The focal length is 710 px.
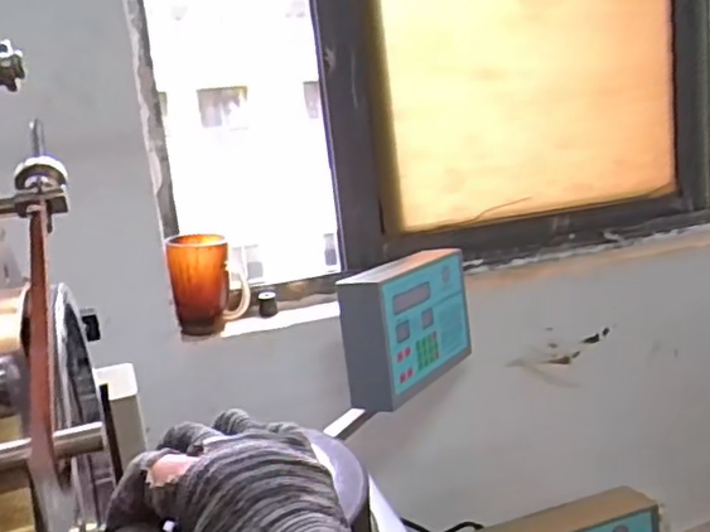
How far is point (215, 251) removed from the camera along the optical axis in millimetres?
892

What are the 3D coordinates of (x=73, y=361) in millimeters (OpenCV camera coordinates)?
(-193, 66, 500)

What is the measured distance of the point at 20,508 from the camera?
0.998 feet

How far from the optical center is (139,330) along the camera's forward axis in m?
0.86

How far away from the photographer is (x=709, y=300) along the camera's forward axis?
1.11 metres

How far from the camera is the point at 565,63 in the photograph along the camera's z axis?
1.12m

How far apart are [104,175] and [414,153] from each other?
460 mm

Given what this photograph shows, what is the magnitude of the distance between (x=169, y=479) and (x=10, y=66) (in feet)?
0.58

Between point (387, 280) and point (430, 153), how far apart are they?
0.36 m

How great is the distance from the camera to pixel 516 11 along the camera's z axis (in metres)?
1.07

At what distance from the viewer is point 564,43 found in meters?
1.11

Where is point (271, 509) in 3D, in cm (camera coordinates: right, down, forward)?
(-3.4, 10.1, 29.6)

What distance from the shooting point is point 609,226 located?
1150mm

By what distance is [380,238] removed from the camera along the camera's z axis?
3.427ft

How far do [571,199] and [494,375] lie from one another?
30.4 centimetres

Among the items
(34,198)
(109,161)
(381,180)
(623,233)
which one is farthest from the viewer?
(623,233)

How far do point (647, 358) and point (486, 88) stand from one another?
1.622 ft

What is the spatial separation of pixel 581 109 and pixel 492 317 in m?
0.38

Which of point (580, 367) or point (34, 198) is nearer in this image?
point (34, 198)

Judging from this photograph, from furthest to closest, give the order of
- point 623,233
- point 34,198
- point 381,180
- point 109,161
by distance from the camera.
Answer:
1. point 623,233
2. point 381,180
3. point 109,161
4. point 34,198

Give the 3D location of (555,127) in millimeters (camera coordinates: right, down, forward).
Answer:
(321, -221, 1123)

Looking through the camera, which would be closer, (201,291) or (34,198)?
(34,198)

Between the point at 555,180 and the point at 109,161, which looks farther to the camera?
the point at 555,180
